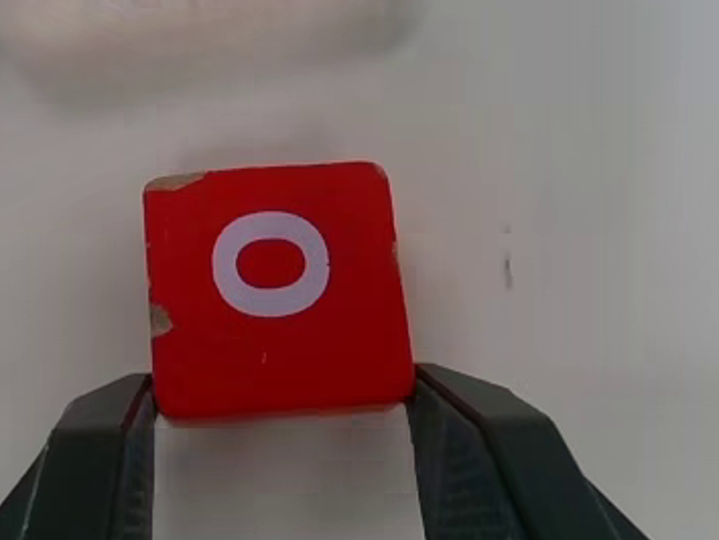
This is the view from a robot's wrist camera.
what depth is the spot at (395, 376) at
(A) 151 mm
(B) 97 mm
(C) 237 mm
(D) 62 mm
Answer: (B) 97 mm
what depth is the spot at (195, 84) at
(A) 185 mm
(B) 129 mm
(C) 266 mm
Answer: (B) 129 mm
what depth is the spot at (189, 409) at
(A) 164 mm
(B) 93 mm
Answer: (B) 93 mm
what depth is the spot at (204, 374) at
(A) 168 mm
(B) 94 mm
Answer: (B) 94 mm
